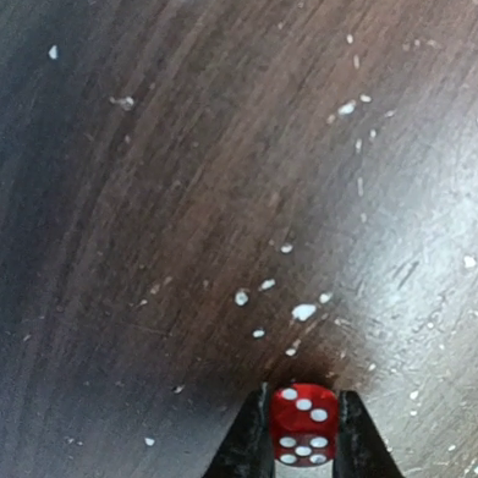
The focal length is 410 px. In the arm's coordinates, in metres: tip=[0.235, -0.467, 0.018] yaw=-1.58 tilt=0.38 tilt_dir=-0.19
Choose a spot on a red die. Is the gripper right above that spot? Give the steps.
Red die: at (303, 410)
Going straight down, the gripper lands at: (303, 410)
Gap right in the picture: about -0.001 m
Gap up in the picture: about 0.005 m
Picture right, in the arm's axes = (cos(yaw), sin(yaw)) = (cos(-1.58), sin(-1.58)) = (-0.009, -1.000)
Picture up, in the arm's axes = (-sin(yaw), cos(yaw)) = (1.000, -0.009)
Move = gap right * picture right + gap up * picture up = -0.001 * (-0.009, -1.000) + 0.005 * (1.000, -0.009) = (0.005, 0.001) m
New position = tip + move = (0.235, -0.467) + (0.005, 0.001) = (0.240, -0.466) m
Length of the move = sqrt(0.005^2 + 0.001^2) = 0.005 m
Lined up (within 0.02 m)? 0.005 < 0.02, so yes
